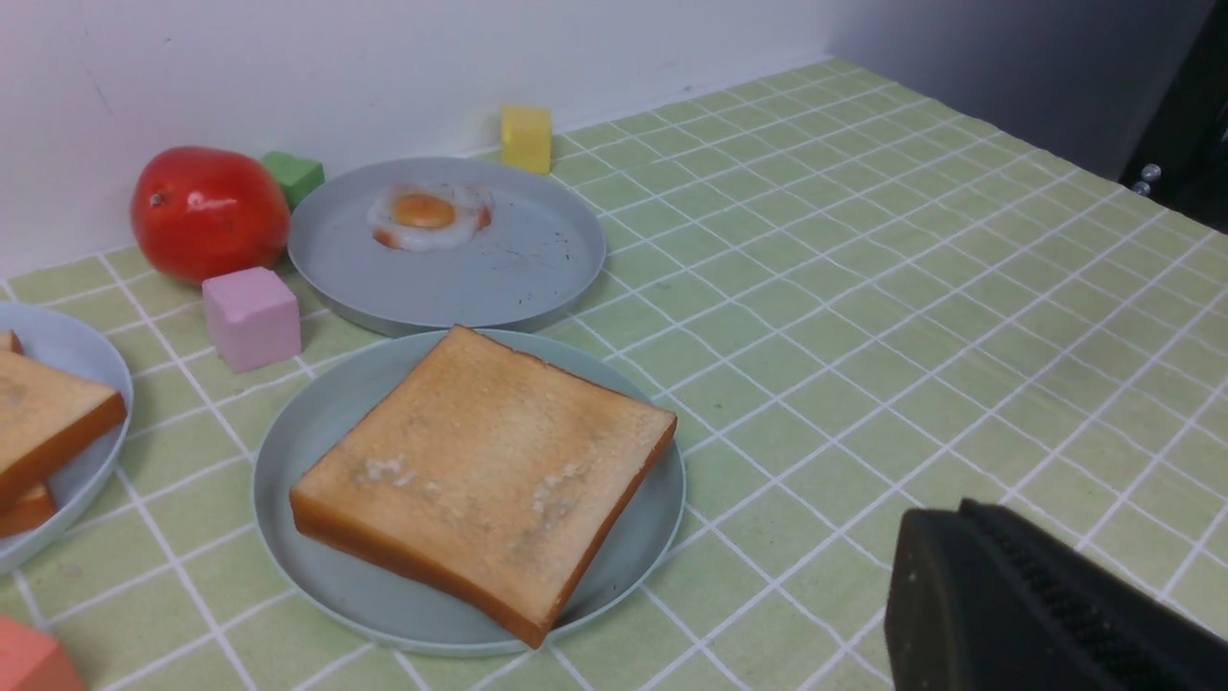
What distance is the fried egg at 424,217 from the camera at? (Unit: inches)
Roughly 22.8 in from the viewpoint.
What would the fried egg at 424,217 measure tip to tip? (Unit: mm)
Approximately 83 mm.
